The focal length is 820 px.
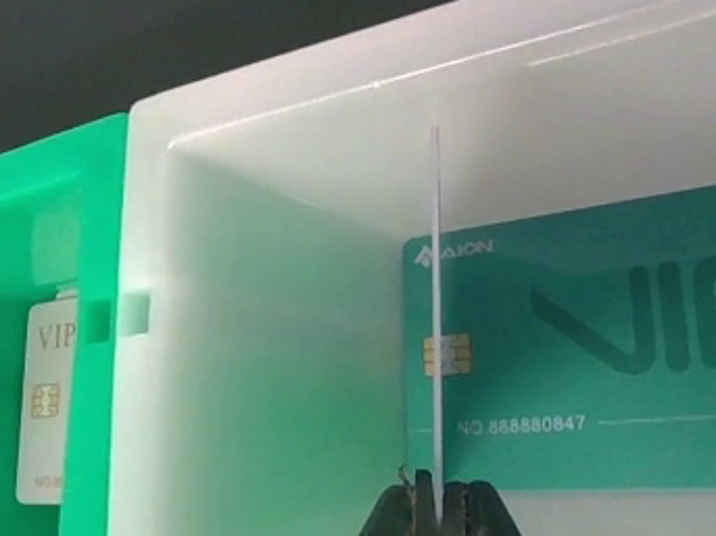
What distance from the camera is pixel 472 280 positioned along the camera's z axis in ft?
0.559

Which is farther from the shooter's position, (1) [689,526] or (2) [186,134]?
(1) [689,526]

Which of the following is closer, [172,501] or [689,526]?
[172,501]

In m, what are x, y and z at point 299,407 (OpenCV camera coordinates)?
(-0.010, 0.024, 0.145)

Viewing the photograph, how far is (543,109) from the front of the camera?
0.113m

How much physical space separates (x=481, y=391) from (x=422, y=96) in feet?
0.247

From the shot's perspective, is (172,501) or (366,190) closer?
(172,501)

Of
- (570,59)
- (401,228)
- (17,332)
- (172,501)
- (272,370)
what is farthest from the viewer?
(17,332)

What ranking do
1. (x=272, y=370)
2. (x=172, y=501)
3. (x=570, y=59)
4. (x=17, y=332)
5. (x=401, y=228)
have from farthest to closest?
(x=17, y=332) → (x=401, y=228) → (x=272, y=370) → (x=172, y=501) → (x=570, y=59)

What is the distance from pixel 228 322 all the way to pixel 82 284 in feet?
0.079

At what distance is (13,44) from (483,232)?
8.60 inches

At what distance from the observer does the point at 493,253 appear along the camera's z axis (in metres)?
0.169

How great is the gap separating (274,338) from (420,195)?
0.038m

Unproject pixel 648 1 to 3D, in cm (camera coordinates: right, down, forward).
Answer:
(3.3, -3.0, 8.9)

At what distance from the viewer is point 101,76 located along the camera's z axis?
27.4cm

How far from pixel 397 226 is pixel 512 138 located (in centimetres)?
5.1

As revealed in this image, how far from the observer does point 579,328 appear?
0.512 ft

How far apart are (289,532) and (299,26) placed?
142 millimetres

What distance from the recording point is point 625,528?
15.3cm

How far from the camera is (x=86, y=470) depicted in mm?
125

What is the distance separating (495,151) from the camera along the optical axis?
129 millimetres

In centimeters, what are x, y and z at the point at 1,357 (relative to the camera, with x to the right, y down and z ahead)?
(-9.8, 2.5, 23.3)

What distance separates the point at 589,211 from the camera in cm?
15.9
